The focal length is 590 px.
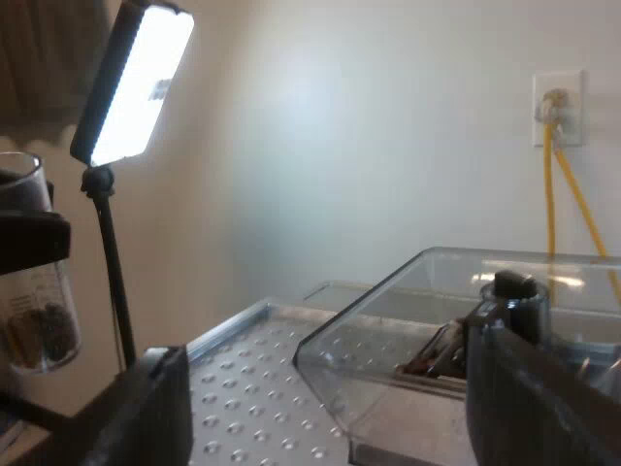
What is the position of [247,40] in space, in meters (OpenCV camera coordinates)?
(-0.159, -0.453, 1.325)

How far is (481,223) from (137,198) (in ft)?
3.191

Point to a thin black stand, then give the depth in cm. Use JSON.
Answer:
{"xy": [114, 282], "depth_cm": 115.4}

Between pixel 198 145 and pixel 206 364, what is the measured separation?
115.8cm

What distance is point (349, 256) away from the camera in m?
1.281

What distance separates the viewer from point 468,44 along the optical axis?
1.063m

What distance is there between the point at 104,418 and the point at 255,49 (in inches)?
52.10

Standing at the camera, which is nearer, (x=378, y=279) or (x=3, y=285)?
(x=3, y=285)

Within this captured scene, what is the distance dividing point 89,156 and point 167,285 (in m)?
0.676

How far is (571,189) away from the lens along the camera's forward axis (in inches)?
39.68

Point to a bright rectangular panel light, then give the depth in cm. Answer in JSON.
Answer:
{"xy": [136, 83], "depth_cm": 99.5}

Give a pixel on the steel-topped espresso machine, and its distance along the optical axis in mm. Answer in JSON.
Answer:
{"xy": [254, 388], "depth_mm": 354}

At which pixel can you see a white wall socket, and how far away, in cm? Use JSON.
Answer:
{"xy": [558, 107], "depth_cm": 99.4}

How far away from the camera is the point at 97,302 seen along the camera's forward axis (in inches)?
72.93

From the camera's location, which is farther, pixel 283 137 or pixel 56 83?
pixel 56 83

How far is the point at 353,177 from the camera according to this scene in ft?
4.076

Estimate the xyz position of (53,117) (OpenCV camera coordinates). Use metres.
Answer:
(-0.767, -0.365, 1.728)

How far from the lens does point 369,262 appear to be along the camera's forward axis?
1259 millimetres

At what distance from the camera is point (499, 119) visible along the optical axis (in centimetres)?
105.8

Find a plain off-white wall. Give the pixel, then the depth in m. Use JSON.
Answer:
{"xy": [369, 145], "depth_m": 1.210}

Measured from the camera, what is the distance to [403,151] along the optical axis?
117.1cm

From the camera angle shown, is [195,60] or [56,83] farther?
[56,83]
